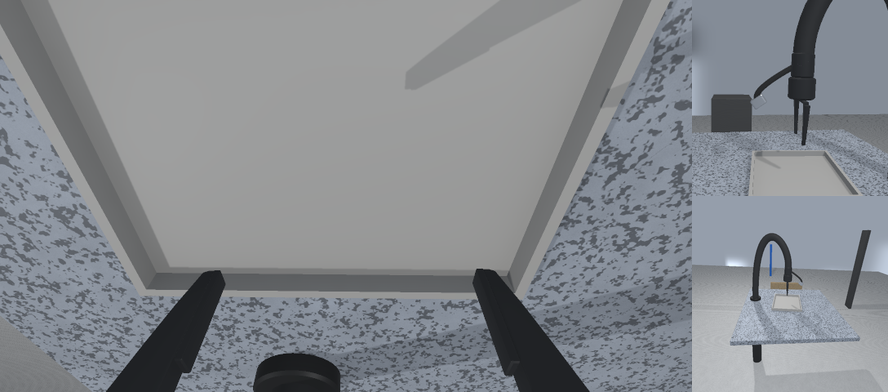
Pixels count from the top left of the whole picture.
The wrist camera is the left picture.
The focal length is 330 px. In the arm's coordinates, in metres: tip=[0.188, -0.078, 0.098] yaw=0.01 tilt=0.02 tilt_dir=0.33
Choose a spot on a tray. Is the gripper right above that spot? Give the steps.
Tray: at (326, 133)
Spot straight below the gripper: (348, 158)
Offset right in the image ≈ -0.012 m
Offset up in the image ≈ 0.016 m
Image right, in the arm's axes = (cos(yaw), sin(yaw)) = (cos(0.01), sin(0.01)) = (1.000, 0.010)
Image up, in the arm's axes = (-sin(yaw), cos(yaw)) = (-0.010, 1.000)
Move = offset right · image right + offset up · image up = -0.012 · (1.000, 0.010) + 0.016 · (-0.010, 1.000) = (-0.012, 0.016) m
Goal = tip + move = (0.188, -0.078) + (-0.012, 0.016) = (0.176, -0.062) m
Distance to move = √((-0.012)² + 0.016²) = 0.02000 m
Lined up (within 0.02 m)? 0.02000 ≥ 0.02, so no
